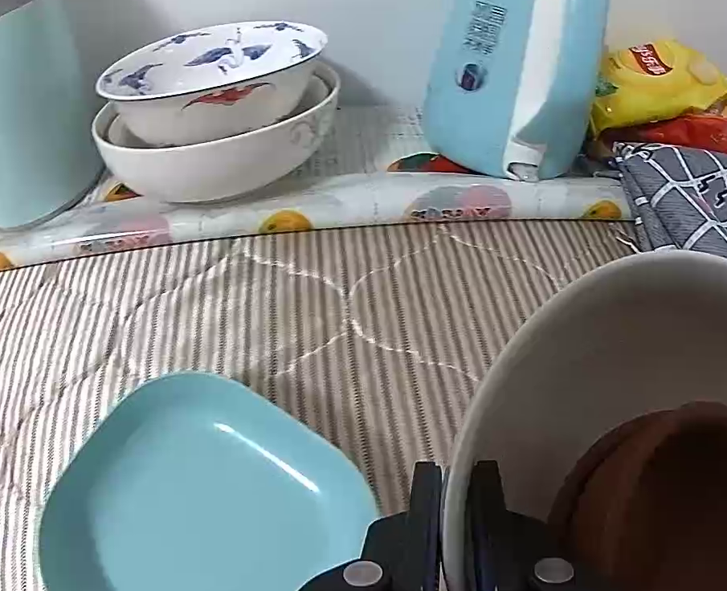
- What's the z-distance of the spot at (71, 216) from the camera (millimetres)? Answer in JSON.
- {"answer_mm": 352}
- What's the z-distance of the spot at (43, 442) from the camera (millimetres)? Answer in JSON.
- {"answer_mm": 244}
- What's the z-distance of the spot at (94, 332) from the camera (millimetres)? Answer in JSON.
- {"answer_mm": 295}
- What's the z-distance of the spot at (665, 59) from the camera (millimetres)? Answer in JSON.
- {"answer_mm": 396}
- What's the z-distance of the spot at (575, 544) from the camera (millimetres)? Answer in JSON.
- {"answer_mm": 84}
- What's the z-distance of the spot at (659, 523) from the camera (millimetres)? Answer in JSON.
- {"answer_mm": 103}
